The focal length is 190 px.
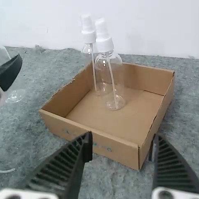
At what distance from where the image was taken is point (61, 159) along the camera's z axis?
0.097 metres

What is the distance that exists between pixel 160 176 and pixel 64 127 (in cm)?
25.4

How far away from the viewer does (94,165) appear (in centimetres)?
30.5

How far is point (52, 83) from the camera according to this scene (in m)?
0.517

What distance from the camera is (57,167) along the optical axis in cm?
9.1

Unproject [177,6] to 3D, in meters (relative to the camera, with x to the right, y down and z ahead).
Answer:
(0.192, -0.227, 0.451)

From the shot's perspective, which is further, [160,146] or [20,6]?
[20,6]

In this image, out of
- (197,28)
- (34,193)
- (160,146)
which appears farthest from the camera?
(197,28)

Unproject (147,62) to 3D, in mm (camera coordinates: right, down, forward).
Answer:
(136, -105, 527)

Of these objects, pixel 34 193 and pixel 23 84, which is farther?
pixel 23 84

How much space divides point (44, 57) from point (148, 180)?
0.515m

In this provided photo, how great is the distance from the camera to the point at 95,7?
530 mm

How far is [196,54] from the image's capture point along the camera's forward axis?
515mm

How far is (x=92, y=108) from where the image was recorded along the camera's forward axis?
425 millimetres

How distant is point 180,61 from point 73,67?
30.7cm

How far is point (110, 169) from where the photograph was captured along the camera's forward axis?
299 millimetres

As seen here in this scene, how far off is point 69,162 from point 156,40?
513 mm
